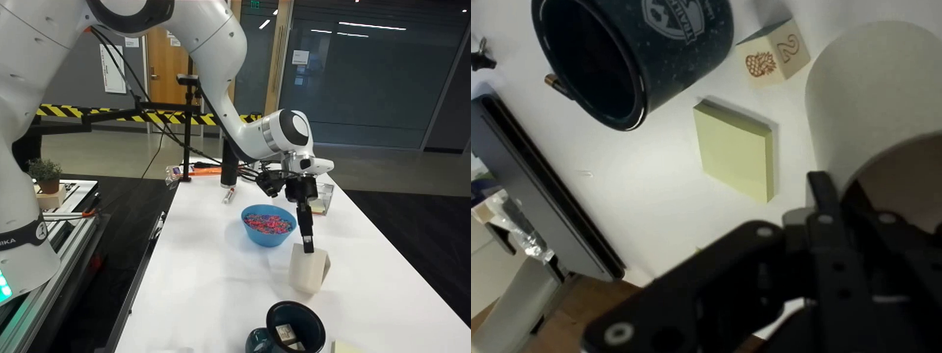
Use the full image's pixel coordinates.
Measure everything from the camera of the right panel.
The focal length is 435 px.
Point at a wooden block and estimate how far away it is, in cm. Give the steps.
Position in the image: (774, 55)
Edges: (745, 67), (804, 40)
Apparent size = √((804 − 745)² + (67 − 40)²) = 65 px
Physical size ≈ 4.1 cm
Depth = focal length × physical size / apparent size = 435 × 4.1 / 65 = 27.4 cm
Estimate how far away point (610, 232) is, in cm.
78.1
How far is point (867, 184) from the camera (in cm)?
21.0
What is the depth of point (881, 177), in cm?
21.3
